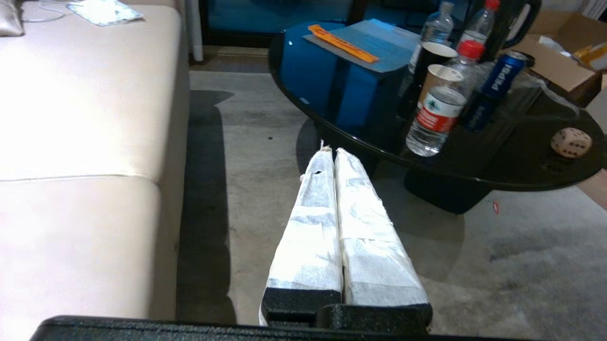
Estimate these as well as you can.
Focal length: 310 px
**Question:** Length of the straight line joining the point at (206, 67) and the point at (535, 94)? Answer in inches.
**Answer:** 58.5 in

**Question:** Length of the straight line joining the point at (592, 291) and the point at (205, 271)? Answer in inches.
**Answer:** 45.6 in

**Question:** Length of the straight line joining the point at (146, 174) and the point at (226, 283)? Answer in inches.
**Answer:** 17.0 in

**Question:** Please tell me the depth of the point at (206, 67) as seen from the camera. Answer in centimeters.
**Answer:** 167.8 cm

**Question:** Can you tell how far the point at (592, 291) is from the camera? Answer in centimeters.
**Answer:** 93.3 cm

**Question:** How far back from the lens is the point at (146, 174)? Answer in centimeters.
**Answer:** 48.9 cm

